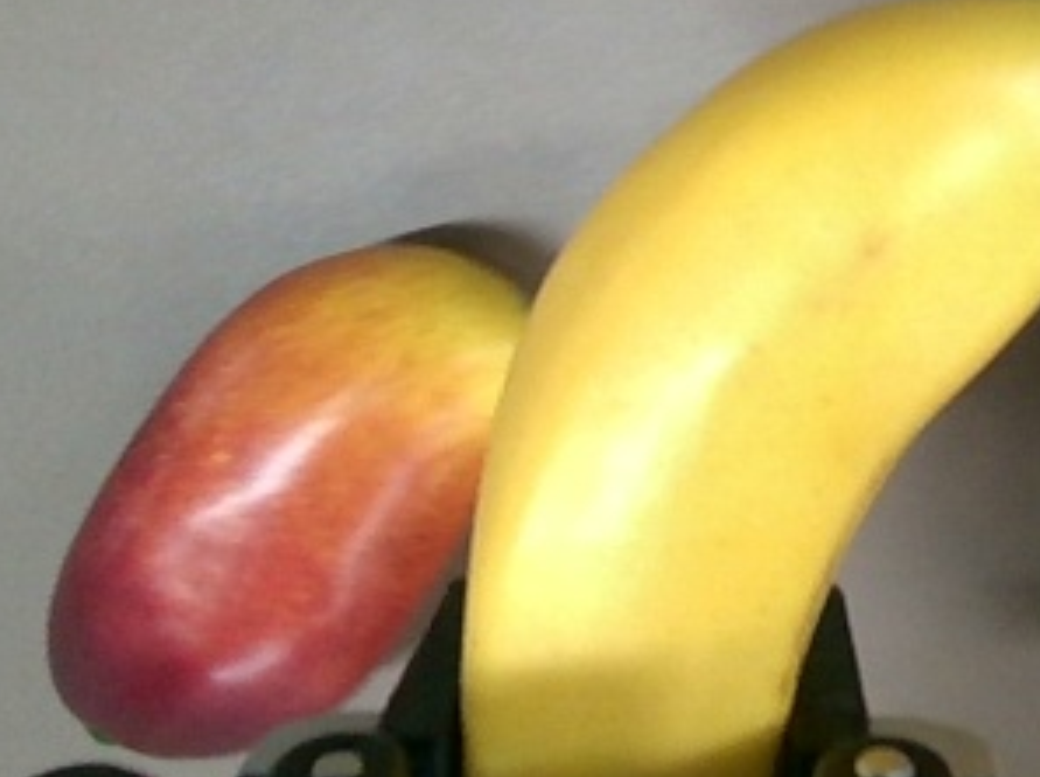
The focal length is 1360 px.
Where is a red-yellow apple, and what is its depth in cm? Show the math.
Pixel: (274, 526)
Edge pixels: (128, 744), (455, 254)
Size in pixels = √((455 − 128)² + (744 − 254)²) = 589 px
True size ≈ 11.2 cm
Distance from the camera = focal length × true size ÷ size in pixels = 1360 × 11.2 ÷ 589 = 25.9 cm
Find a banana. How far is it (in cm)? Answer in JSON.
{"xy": [835, 239], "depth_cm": 12.0}
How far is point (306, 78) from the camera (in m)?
0.285
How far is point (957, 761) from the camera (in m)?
0.126
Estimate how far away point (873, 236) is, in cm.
12.0
